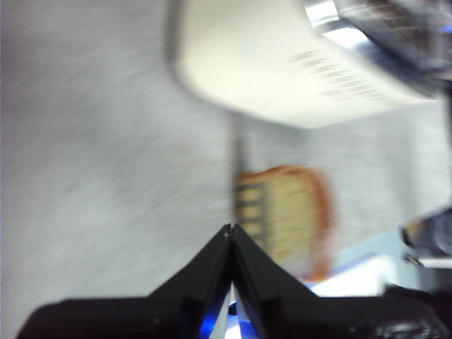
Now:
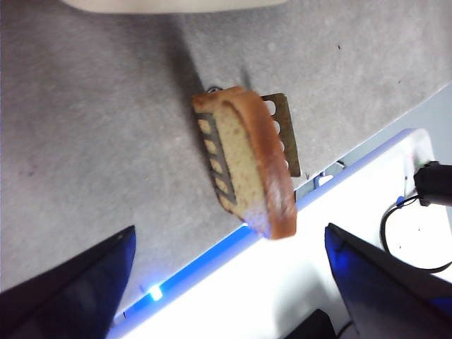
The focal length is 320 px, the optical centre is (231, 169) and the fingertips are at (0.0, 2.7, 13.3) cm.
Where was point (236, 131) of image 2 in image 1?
[297, 191]
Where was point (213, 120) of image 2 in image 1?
[265, 187]
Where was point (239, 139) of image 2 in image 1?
[297, 197]
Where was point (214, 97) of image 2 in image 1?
[273, 170]
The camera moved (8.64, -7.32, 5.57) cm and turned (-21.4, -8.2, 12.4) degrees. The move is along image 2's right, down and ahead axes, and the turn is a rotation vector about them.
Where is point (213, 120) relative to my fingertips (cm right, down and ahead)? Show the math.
Same point in image 1: (265, 187)
Lens distortion: small
With the camera's turn undone = (265, 187) rotated by (21.4, 8.2, -12.4) degrees = (305, 49)
Parallax in x = 305 - 213 = 92 px
Pixels from centre = 305 - 231 = 74 px
Depth = (focal length * move right - pixels from centre * move ahead) / parallax = (320 * 8.64 - 74 * 5.57) / 92 = (2764.8 - 412.18) / 92 = 2352.62 / 92 = 25.6 cm
Right of the camera = (x - centre x) * depth / focal length = (213 - 231) * 25.6 / 320 = -1.4 cm
Down from the camera = (y - centre y) * depth / focal length = (120 - 169) * 25.6 / 320 = -3.9 cm
From the fingertips = (right, down, depth) - fingertips = (-1.4, -3.9, 25.6) - (0.0, 2.7, 13.3) = (-1.4, -6.6, 12.3) cm
Is that point where the fingertips would close? no
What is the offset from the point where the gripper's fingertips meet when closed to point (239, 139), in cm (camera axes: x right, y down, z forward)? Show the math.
Same point in image 1: (297, 197)
Lens distortion: small
With the camera's turn undone = (297, 197) rotated by (21.4, 8.2, -12.4) degrees = (342, 52)
Parallax in x = 342 - 239 = 103 px
Pixels from centre = 342 - 231 = 111 px
Depth = (focal length * move right - pixels from centre * move ahead) / parallax = (320 * 8.64 - 111 * 5.57) / 103 = (2764.8 - 618.27) / 103 = 2146.53 / 103 = 20.8 cm
Right of the camera = (x - centre x) * depth / focal length = (239 - 231) * 20.8 / 320 = 0.5 cm
Down from the camera = (y - centre y) * depth / focal length = (139 - 169) * 20.8 / 320 = -1.9 cm
From the fingertips = (right, down, depth) - fingertips = (0.5, -1.9, 20.8) - (0.0, 2.7, 13.3) = (0.5, -4.6, 7.5) cm
Is that point where the fingertips would close? no
